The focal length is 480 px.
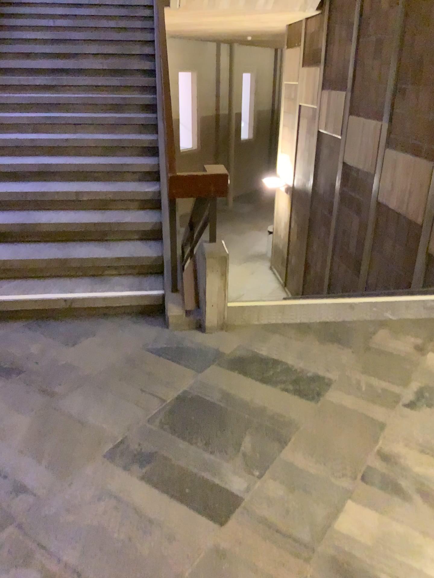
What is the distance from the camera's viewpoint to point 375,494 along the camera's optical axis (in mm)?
1792

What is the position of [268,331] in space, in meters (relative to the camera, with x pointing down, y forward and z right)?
(0.30, 2.95, 0.32)

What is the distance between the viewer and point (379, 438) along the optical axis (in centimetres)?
207

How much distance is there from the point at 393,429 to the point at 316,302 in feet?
4.37

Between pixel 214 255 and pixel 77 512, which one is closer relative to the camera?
pixel 77 512

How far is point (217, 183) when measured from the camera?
259 cm

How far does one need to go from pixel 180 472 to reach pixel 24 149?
3322 millimetres

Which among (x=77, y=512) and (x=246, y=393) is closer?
(x=77, y=512)

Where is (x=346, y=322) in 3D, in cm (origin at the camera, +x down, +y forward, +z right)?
(26, 308, 83)

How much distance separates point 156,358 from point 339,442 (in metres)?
1.07

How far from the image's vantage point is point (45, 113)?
4.45 metres

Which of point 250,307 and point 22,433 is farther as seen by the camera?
point 250,307

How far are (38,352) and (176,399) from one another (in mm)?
900

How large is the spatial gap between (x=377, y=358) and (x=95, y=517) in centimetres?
168

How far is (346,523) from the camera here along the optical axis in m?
1.67

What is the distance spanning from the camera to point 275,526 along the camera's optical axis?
1.66 metres

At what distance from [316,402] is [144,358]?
0.94 meters

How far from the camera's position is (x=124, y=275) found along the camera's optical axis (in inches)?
130

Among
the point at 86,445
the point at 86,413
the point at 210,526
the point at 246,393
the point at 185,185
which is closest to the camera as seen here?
the point at 210,526

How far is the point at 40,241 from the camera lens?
344cm

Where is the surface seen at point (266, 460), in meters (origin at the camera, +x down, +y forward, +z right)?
(0.71, 1.94, 0.20)

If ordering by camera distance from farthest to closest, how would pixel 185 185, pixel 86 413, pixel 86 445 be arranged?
pixel 185 185, pixel 86 413, pixel 86 445

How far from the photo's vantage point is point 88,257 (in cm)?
335
